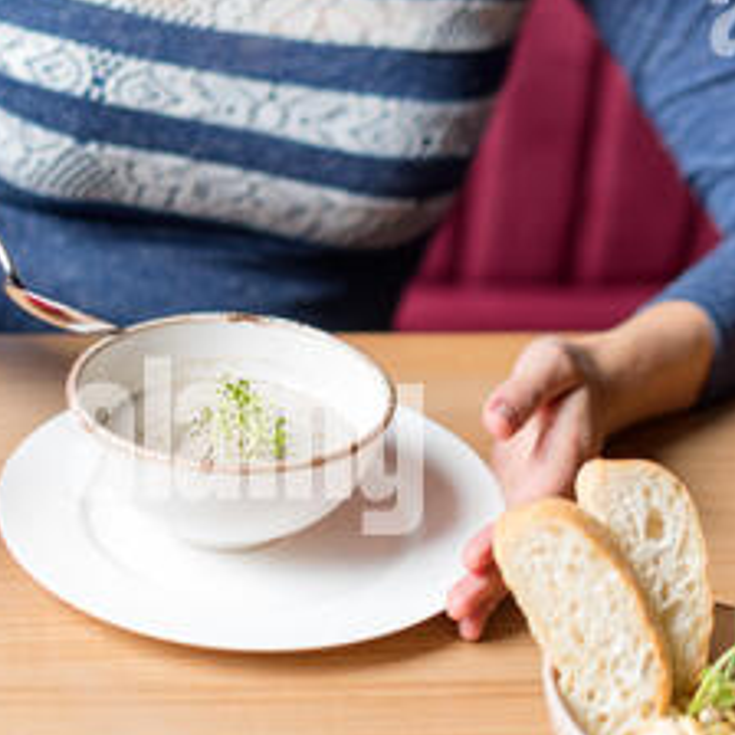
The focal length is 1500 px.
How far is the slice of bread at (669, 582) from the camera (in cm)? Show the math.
Edge pixels: (586, 462), (699, 679)
Actual size ≈ 11.9 cm
Size in the image = √((699 − 586)² + (679 − 462)²) = 245 px
Depth = focal length × actual size ÷ size in the image = 1500 × 11.9 ÷ 245 = 72.9 cm
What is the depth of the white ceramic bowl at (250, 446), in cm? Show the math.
Edge pixels: (67, 405), (397, 405)
Actual size ≈ 18.4 cm
Size in the image = 397 − 67 = 330 px
Depth = focal length × actual size ÷ size in the image = 1500 × 18.4 ÷ 330 = 83.6 cm
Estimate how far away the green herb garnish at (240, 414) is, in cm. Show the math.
Edge pixels: (192, 422), (288, 422)
Actual size ≈ 5.4 cm
Size in the image = 288 − 192 = 96 px
Depth = focal length × actual size ÷ size in the image = 1500 × 5.4 ÷ 96 = 84.4 cm
